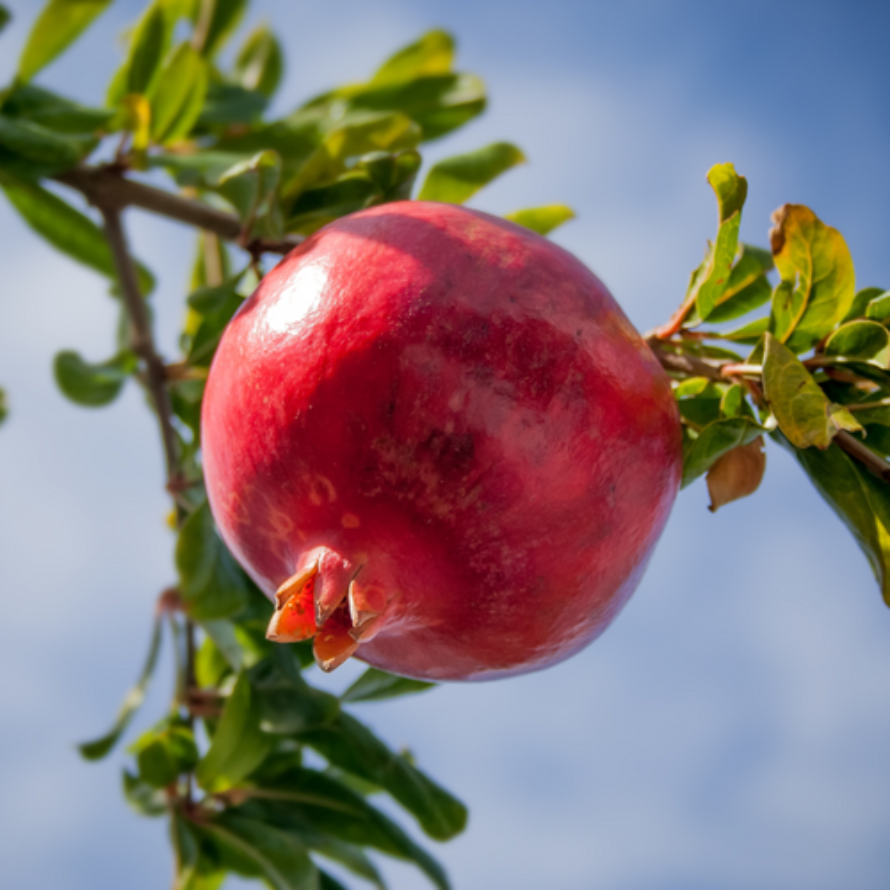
closer one (the yellowing leaf at pixel [809, 276], the green leaf at pixel [388, 775]) - The yellowing leaf.
gripper opening for the red pomegranate at pixel [438, 444] - 3.1 inches.
deeper object, the green leaf tip at pixel [469, 173] vs the red pomegranate at pixel [438, 444] - The green leaf tip.
